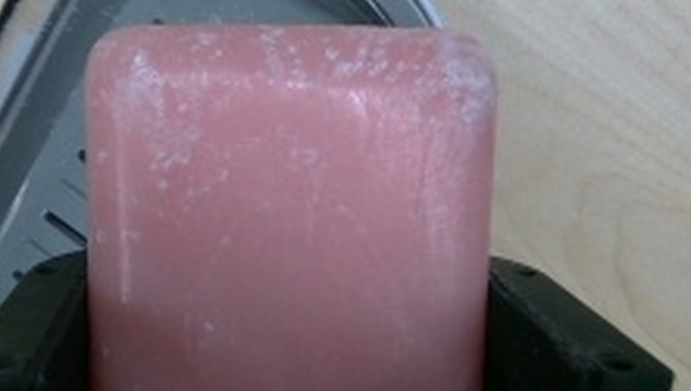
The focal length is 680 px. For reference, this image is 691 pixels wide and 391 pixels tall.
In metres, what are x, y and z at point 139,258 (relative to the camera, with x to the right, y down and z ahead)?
(-0.023, 0.007, 0.074)

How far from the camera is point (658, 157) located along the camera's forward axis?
19.5 centimetres

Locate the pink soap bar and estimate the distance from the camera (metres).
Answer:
(286, 308), 0.077 metres

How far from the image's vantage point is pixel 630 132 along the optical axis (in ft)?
0.632

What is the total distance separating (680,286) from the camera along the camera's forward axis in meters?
0.201

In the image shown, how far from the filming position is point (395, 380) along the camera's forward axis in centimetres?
7.9

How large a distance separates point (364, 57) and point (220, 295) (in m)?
0.031

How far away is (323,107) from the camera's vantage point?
0.076 m

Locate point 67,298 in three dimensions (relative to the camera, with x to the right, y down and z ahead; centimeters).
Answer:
(-3.4, 1.2, 7.8)

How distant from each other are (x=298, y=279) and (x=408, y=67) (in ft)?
0.086

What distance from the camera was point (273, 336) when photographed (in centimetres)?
7.6

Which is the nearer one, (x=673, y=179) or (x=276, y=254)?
(x=276, y=254)

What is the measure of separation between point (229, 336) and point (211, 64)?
30 millimetres

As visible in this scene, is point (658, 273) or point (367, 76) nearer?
point (367, 76)

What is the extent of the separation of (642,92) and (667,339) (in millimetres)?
68

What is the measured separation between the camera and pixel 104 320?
7.5 cm

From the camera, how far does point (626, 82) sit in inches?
7.50

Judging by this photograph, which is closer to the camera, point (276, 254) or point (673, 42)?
point (276, 254)
